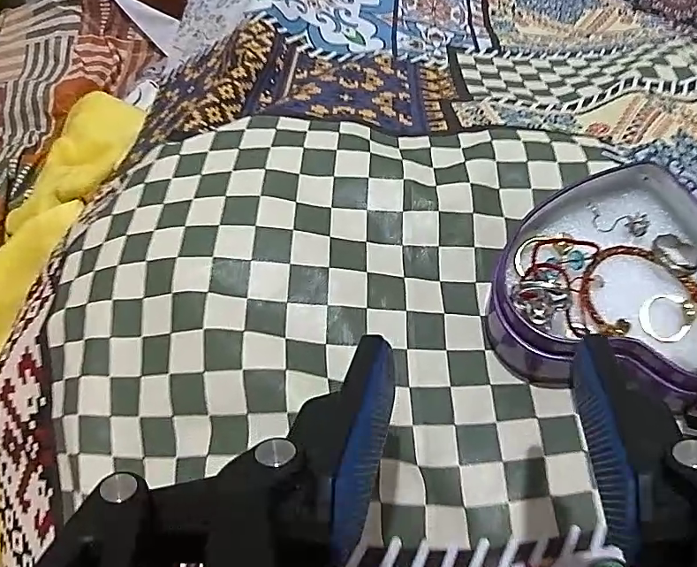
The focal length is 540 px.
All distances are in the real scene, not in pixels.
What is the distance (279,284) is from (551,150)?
0.463ft

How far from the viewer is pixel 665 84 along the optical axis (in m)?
0.29

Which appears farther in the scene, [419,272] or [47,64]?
[47,64]

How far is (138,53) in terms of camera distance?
73.8cm

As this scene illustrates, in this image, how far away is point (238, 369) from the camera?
18.2 centimetres

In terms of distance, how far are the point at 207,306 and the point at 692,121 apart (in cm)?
28.6

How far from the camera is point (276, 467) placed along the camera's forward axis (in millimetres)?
83

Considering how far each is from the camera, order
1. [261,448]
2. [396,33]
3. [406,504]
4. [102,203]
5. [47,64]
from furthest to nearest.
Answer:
1. [47,64]
2. [396,33]
3. [102,203]
4. [406,504]
5. [261,448]

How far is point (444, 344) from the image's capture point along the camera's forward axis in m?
0.20

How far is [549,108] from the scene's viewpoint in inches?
11.93

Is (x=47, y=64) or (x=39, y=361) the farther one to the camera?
(x=47, y=64)

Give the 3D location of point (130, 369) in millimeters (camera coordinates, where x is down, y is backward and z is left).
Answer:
(34, -194, 84)

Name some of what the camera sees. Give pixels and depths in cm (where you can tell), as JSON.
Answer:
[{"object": "gold ring", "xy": [667, 317]}, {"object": "red string bracelet", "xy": [601, 294]}, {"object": "heart-shaped tin", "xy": [539, 343], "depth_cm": 17.2}]

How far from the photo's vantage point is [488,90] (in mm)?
327

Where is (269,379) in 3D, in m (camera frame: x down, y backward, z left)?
(0.032, -0.179, 0.027)

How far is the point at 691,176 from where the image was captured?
0.23 meters

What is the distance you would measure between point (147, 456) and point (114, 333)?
0.157ft

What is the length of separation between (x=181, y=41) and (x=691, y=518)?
0.48m
